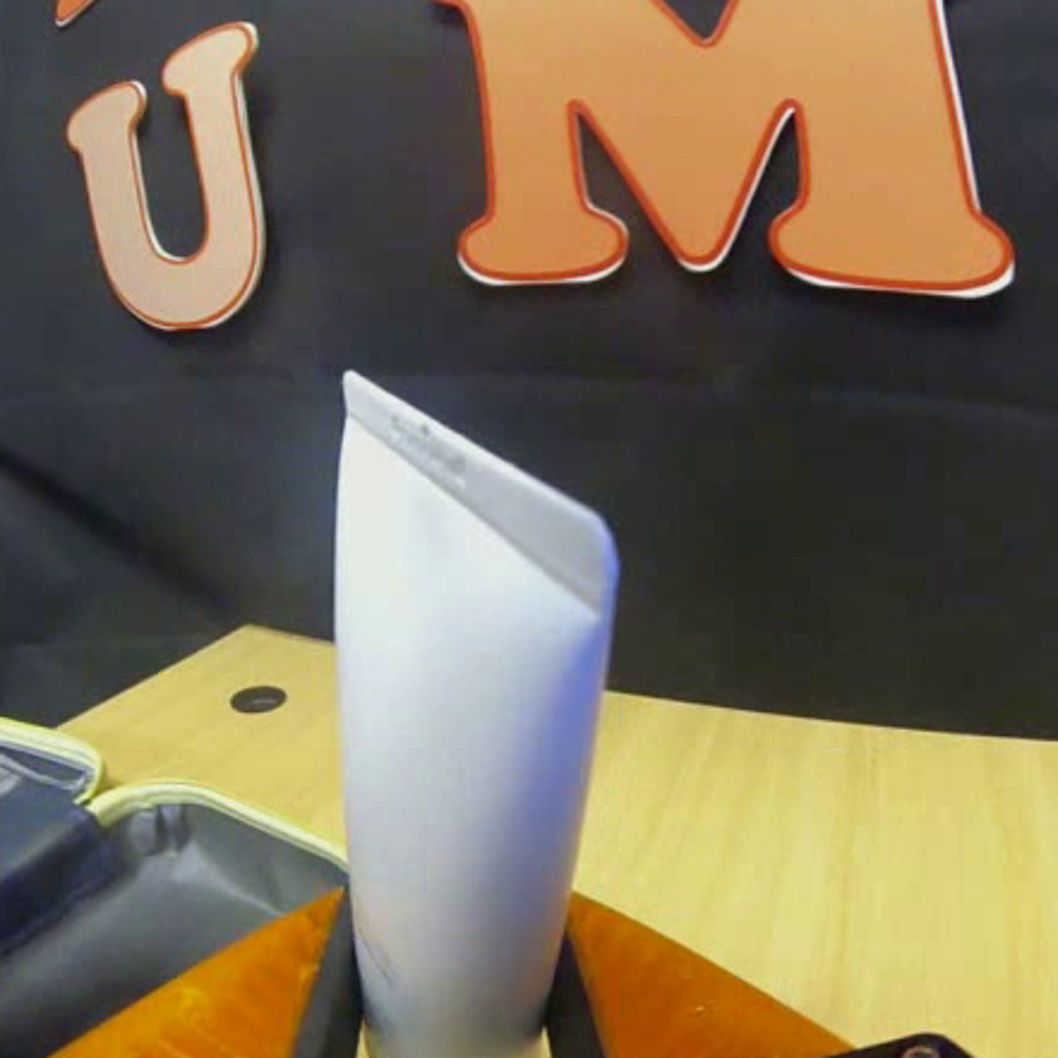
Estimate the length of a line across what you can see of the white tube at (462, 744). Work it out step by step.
Real size ≈ 3.1 cm
Edges: (341, 744), (591, 744)
Apparent size = 591 − 341 = 250 px
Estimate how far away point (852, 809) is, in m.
0.43
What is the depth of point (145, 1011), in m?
0.09
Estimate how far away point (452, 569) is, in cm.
8.2
